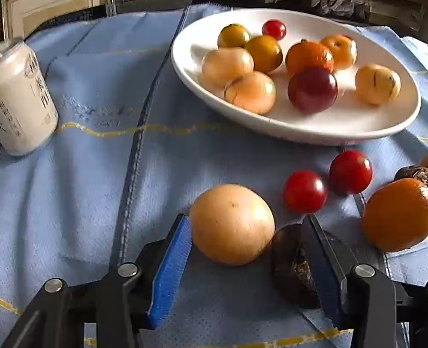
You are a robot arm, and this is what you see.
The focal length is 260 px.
[request] How do the blue tablecloth at (75, 203) and the pale yellow-orange fruit at (230, 225) compare, which is closer to the camera?
[reply] pale yellow-orange fruit
[request] From where this photo was taken, how far away is pixel (92, 122) in centimeters? Number only.
[reply] 21.5
[request] Please tell me the depth of pixel (319, 64) as seen from the camera. (Unit: centimeters) Number only.
[reply] 20.4
[request] Give me the depth of pixel (398, 126). (Unit: centimeters) Number only.
[reply] 16.0
[request] I want to know how far pixel (43, 210) is from the camera. (Unit: centimeters) Number only.
[reply] 16.1
